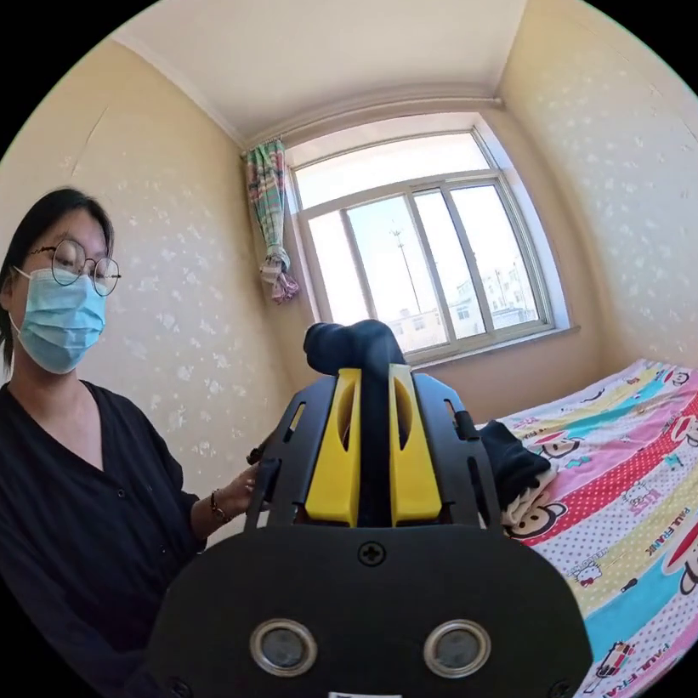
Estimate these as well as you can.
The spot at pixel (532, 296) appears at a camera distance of 1.47 m.
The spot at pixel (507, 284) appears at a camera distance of 1.51 m.
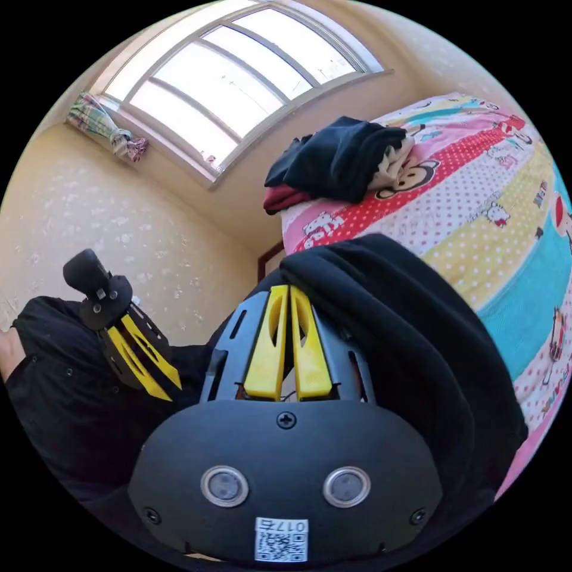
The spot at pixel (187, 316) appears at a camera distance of 0.86 m.
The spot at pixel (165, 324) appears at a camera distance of 0.73 m.
